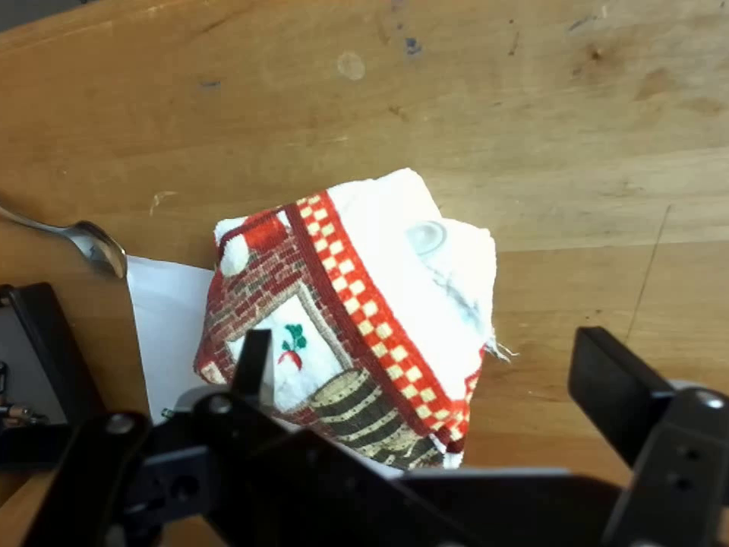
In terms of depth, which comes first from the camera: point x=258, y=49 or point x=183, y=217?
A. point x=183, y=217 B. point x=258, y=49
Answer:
B. point x=258, y=49
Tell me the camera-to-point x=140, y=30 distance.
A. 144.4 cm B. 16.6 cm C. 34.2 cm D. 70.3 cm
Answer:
C. 34.2 cm
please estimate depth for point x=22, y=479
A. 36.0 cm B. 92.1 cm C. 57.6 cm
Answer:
C. 57.6 cm
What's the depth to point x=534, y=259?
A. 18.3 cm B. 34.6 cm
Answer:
B. 34.6 cm
